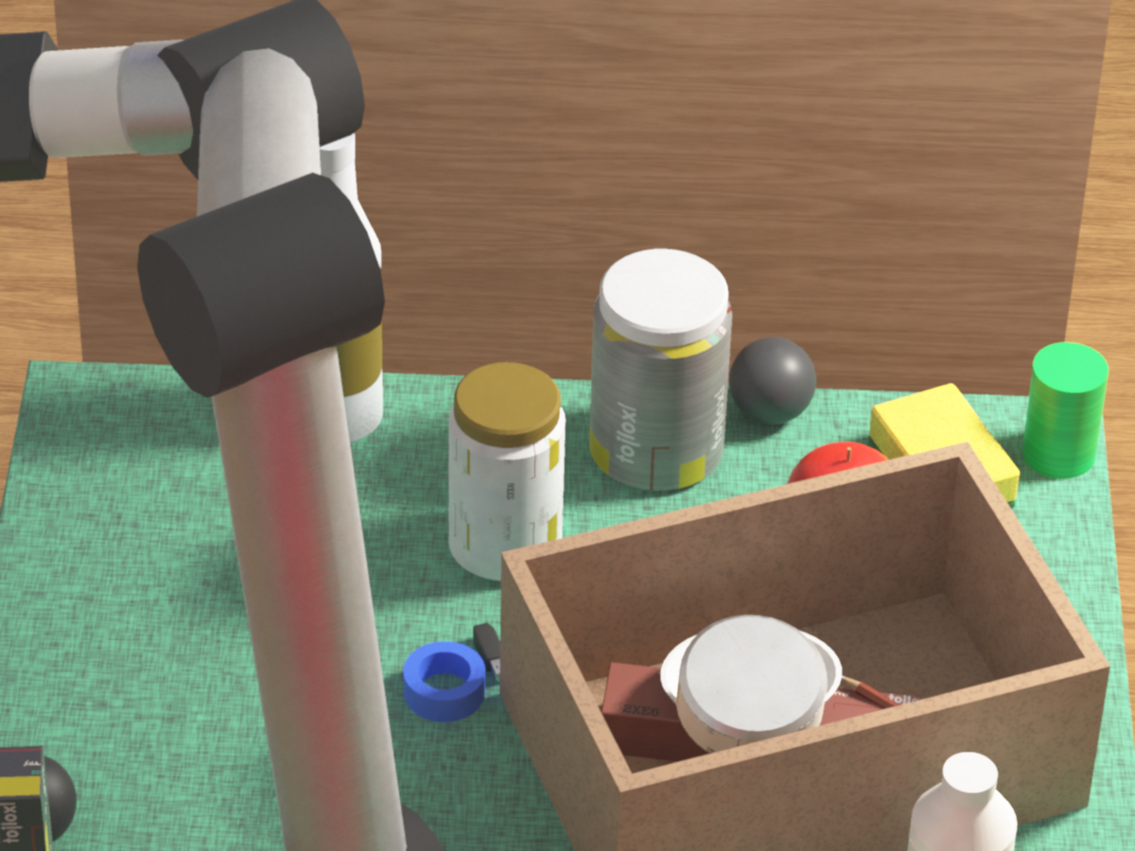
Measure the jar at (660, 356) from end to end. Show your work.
Actual size ≈ 15.5 cm
Opposite edges: (656, 490), (664, 249)
Size in the image = sqrt((664 - 656)^2 + (490 - 249)^2) = 241 px
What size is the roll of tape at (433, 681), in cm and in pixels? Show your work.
Actual size ≈ 4.8 cm
Opposite edges: (404, 681), (484, 681)
Size in the image = 484 - 404 = 80 px
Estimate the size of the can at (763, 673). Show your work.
Actual size ≈ 8.7 cm
Opposite edges: (676, 696), (822, 659)
Size in the image = sqrt((822 - 676)^2 + (696 - 659)^2) = 151 px
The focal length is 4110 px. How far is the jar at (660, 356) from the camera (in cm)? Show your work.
Depth = focal length * actual size / size in the image = 4110 * 15.5 / 241 = 264.3 cm
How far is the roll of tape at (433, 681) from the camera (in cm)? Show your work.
Depth = focal length * actual size / size in the image = 4110 * 4.8 / 80 = 246.6 cm
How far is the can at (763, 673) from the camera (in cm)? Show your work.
Depth = focal length * actual size / size in the image = 4110 * 8.7 / 151 = 236.8 cm
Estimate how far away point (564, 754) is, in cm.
237.8
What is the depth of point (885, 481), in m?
2.48
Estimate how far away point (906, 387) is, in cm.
305.9
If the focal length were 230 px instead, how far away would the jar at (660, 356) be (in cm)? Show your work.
Depth = focal length * actual size / size in the image = 230 * 15.5 / 241 = 14.8 cm
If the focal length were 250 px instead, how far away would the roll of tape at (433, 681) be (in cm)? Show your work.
Depth = focal length * actual size / size in the image = 250 * 4.8 / 80 = 15.0 cm
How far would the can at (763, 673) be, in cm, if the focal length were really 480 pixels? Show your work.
Depth = focal length * actual size / size in the image = 480 * 8.7 / 151 = 27.7 cm
